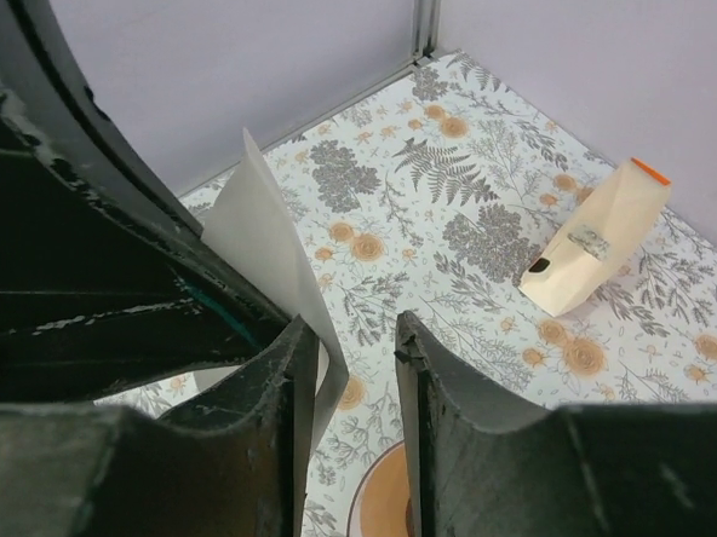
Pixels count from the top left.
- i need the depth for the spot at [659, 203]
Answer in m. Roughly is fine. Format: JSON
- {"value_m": 0.46}
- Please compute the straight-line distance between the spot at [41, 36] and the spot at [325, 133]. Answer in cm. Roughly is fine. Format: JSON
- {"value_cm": 63}
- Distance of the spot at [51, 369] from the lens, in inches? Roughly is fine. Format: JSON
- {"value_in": 4}
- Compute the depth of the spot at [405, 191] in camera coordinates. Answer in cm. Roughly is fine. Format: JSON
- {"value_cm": 64}
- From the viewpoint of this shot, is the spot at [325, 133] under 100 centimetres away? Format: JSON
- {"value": true}
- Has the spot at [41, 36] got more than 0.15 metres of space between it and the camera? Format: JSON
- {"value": false}
